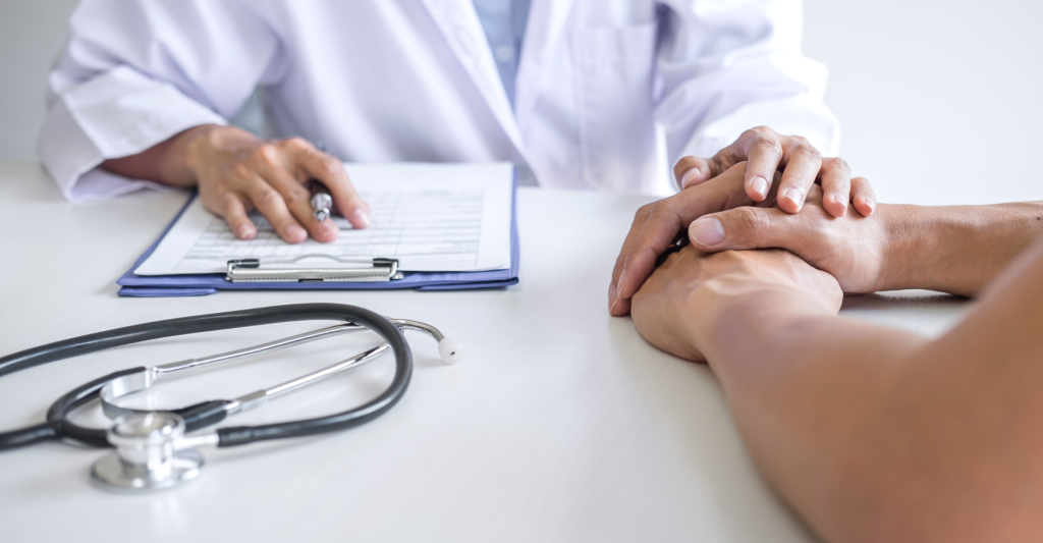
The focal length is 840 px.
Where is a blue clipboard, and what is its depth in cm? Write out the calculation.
Pixel: (222, 283)
Edges: (116, 280), (516, 268)
Span in pixels = sqrt((516 - 116)^2 + (280 - 268)^2) = 400 px
Real span ≈ 22.5 cm
Depth = focal length * real span / span in pixels = 840 * 22.5 / 400 = 47.2 cm
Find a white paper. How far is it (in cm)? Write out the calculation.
Pixel: (394, 231)
Edges: (134, 272), (510, 207)
Span in pixels = sqrt((510 - 134)^2 + (272 - 207)^2) = 382 px
Real span ≈ 24.4 cm
Depth = focal length * real span / span in pixels = 840 * 24.4 / 382 = 53.7 cm
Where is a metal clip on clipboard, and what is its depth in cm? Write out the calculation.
Pixel: (312, 273)
Edges: (226, 273), (397, 271)
Span in pixels = sqrt((397 - 226)^2 + (273 - 271)^2) = 171 px
Real span ≈ 9.6 cm
Depth = focal length * real span / span in pixels = 840 * 9.6 / 171 = 47.2 cm
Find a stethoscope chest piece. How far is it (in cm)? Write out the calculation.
Pixel: (146, 454)
Edges: (91, 470), (188, 440)
Span in pixels = sqrt((188 - 91)^2 + (470 - 440)^2) = 102 px
Real span ≈ 3.9 cm
Depth = focal length * real span / span in pixels = 840 * 3.9 / 102 = 32.1 cm
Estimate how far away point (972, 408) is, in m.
0.25
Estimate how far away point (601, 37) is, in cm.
73.1
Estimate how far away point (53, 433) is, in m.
0.33
